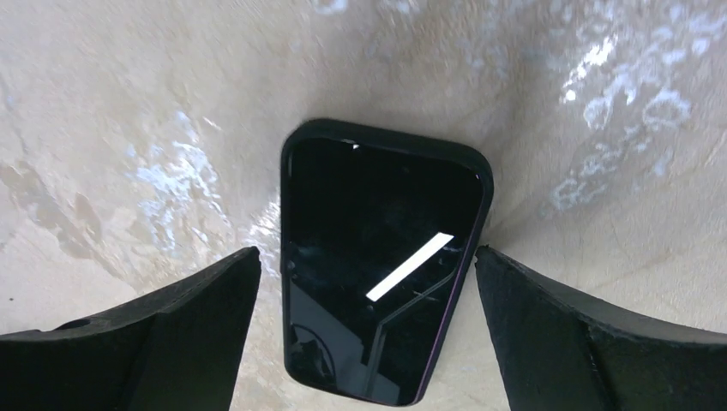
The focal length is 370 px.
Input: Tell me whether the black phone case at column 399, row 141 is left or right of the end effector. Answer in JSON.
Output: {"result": "right"}
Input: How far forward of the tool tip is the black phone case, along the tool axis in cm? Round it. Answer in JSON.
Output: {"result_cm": 2}
